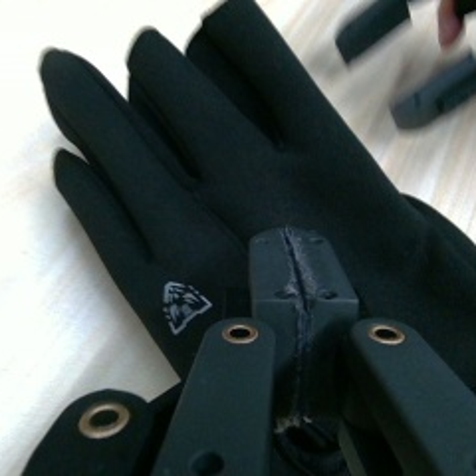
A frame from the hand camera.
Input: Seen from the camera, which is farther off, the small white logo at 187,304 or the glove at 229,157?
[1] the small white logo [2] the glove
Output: 2
